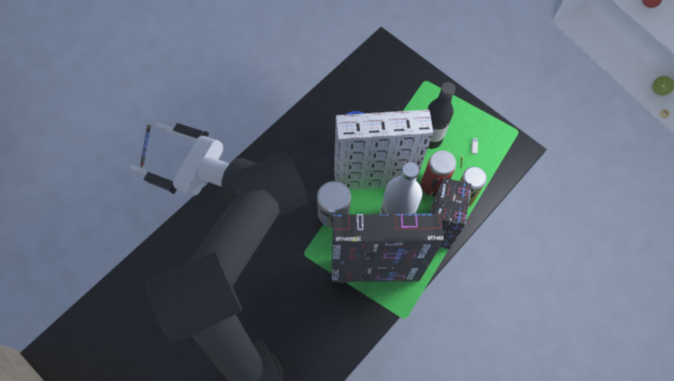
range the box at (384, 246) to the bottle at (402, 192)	0.14 metres.
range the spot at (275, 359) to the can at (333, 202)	0.35 metres.
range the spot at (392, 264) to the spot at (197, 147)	0.46 metres.
